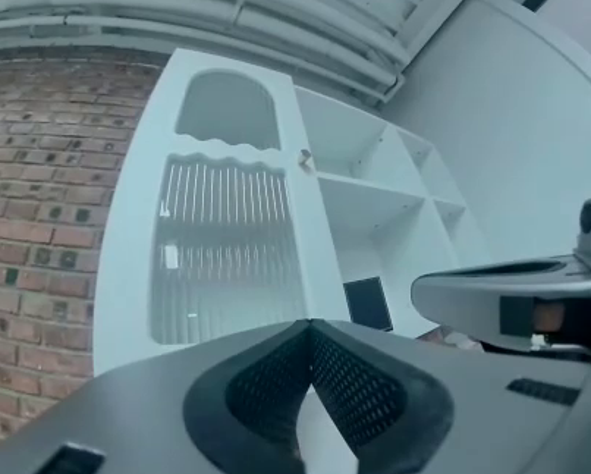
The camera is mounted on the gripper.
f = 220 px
Q: Depth estimate for point (396, 313), please. Reply in plain English.
A: Point (396, 313) sits about 64.9 cm away.
Q: Depth estimate for point (439, 121), please. Reply in plain English.
A: Point (439, 121) sits about 102.5 cm away.
Q: Depth estimate for point (233, 137), please. Reply in plain English.
A: Point (233, 137) sits about 34.9 cm away.
Q: Depth estimate for point (154, 66), please. Reply in plain English.
A: Point (154, 66) sits about 73.0 cm away.
Q: Depth estimate for point (387, 166), please. Reply in plain English.
A: Point (387, 166) sits about 69.3 cm away.
